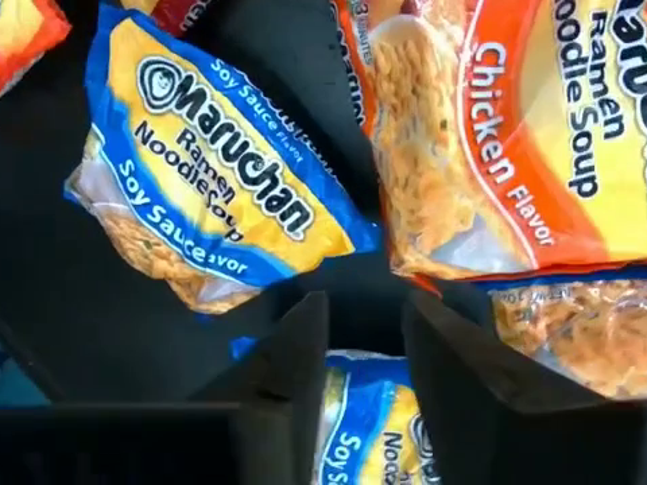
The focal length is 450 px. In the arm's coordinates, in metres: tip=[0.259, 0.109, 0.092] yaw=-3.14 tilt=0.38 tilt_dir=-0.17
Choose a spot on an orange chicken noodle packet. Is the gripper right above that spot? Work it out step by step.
Orange chicken noodle packet: pixel (522, 96)
Where the gripper would land: (426, 243)
Gap right in the image ≈ 0.027 m
Gap up in the image ≈ 0.053 m
Image right, in the arm's axes = (cos(yaw), sin(yaw)) = (cos(-3.14), sin(-3.14)) = (-1.000, -0.002)
Image up, in the arm's axes = (-sin(yaw), cos(yaw)) = (0.002, -1.000)
Move = gap right * image right + gap up * image up = 0.027 * (-1.000, -0.002) + 0.053 * (0.002, -1.000) = (-0.027, -0.053) m
Target = tip + move = (0.259, 0.109) + (-0.027, -0.053) = (0.232, 0.056) m
Distance to move = sqrt((-0.027)^2 + (-0.053)^2) = 0.059 m
Lined up (within 0.02 m)? 0.059 >= 0.02, so no
